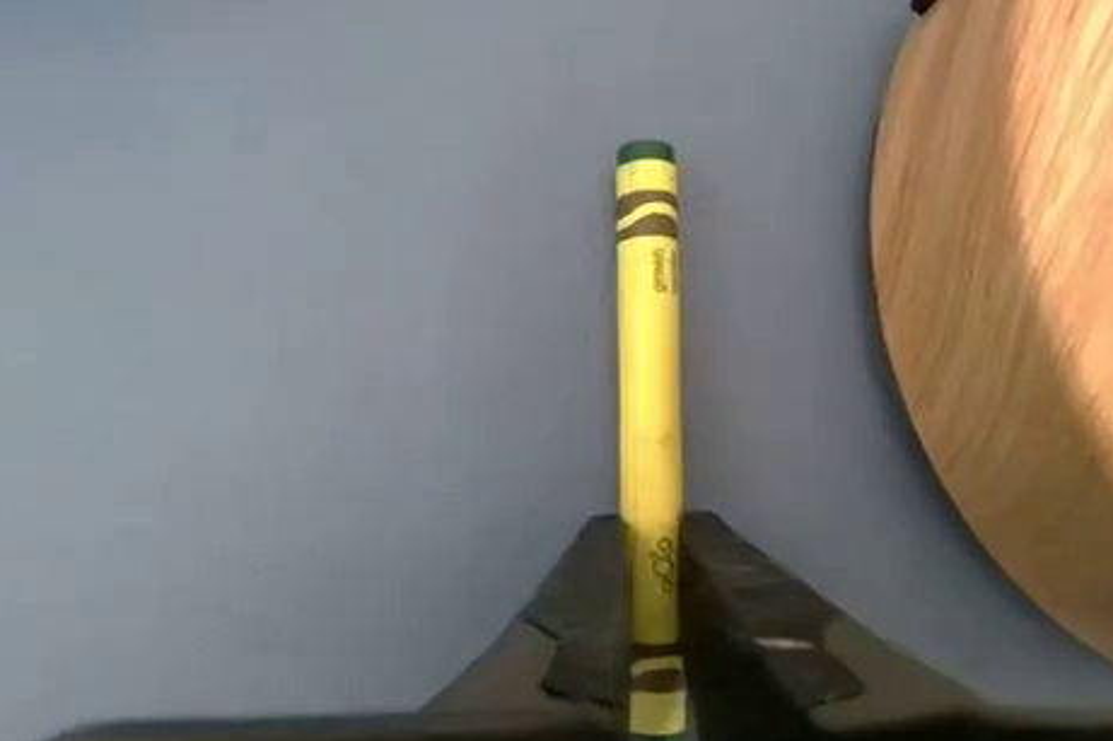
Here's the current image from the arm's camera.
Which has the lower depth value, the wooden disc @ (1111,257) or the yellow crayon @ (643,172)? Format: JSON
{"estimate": "wooden disc"}
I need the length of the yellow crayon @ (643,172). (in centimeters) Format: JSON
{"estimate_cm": 7.0}
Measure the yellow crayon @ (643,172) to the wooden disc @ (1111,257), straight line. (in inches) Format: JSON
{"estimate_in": 1.9}
